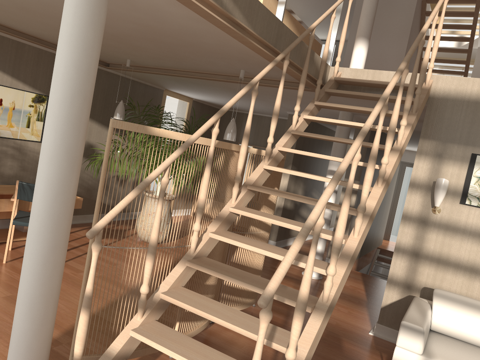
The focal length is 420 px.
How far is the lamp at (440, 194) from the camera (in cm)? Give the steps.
Endpoints: (443, 178), (434, 214)
Physical span ≈ 35.3 cm
Span in pixels = √((443 - 434)² + (214 - 178)²) = 37 px
Depth = focal length · physical span / span in pixels = 420 · 35.3 / 37 = 400.7 cm
